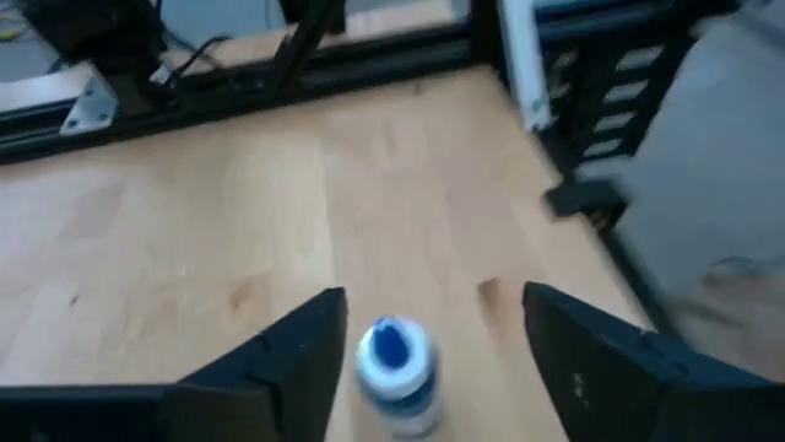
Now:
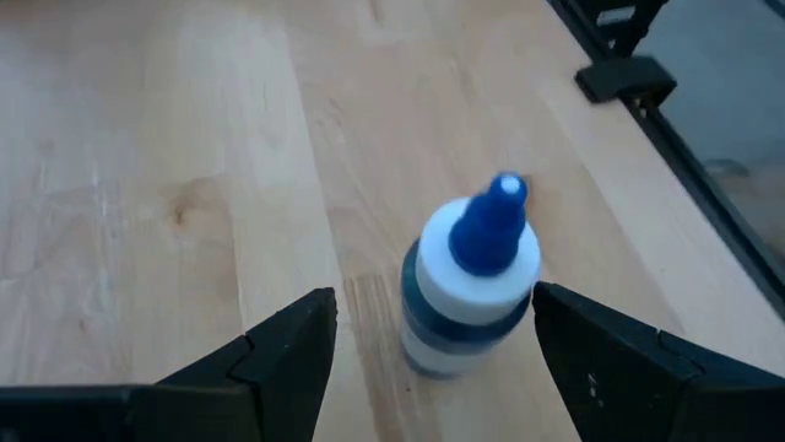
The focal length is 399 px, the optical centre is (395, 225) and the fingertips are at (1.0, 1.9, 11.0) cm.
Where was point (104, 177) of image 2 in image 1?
[188, 272]
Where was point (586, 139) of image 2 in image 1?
[546, 248]
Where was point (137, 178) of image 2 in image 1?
[210, 274]
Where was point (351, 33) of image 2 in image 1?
[371, 163]
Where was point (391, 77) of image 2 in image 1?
[397, 199]
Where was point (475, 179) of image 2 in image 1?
[451, 282]
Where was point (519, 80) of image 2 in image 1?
[495, 200]
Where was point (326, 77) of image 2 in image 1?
[349, 198]
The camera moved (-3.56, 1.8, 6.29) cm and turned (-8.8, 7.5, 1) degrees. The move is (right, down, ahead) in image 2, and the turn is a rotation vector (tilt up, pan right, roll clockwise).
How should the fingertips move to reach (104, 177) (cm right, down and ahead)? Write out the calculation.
Same point in image 1: (188, 272)
Lens distortion: small
Without the rotation = (188, 272) rotated by (8.8, -7.5, -1) degrees = (119, 216)
Disparity in y = 216 - 177 = 39 px
Pixels from centre = 216 - 225 = -9 px
Depth = (focal length * move down - pixels from centre * move ahead) / disparity = (399 * 1.8 - (-9) * 6.29) / 39 = (718.2 - (-56.61)) / 39 = 774.81 / 39 = 19.9 cm
Right of the camera ≈ -14.7 cm
Down from the camera ≈ -2.4 cm
Offset = (right, down, depth) - fingertips = (-14.7, -2.4, 19.9) - (1.0, 1.9, 11.0) = (-15.7, -4.3, 8.9) cm
Between the fingers? no
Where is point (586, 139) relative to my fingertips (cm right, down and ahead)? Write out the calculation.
Same point in image 1: (546, 248)
Lens distortion: small
Without the rotation = (546, 248) rotated by (8.8, -7.5, -1) degrees = (489, 185)
Disparity in x = 489 - 586 = -97 px
Pixels from centre = 489 - 395 = 94 px
Depth = (focal length * move right - pixels from centre * move ahead) / disparity = (399 * (-3.56) - 94 * 6.29) / (-97) = (-1420.44 - 591.26) / (-97) = -2011.7 / (-97) = 20.7 cm
Right of the camera = (x - centre x) * depth / focal length = (586 - 395) * 20.7 / 399 = 9.9 cm
Down from the camera = (y - centre y) * depth / focal length = (139 - 225) * 20.7 / 399 = -4.5 cm
Offset = (right, down, depth) - fingertips = (9.9, -4.5, 20.7) - (1.0, 1.9, 11.0) = (8.9, -6.4, 9.7) cm
Between the fingers? no
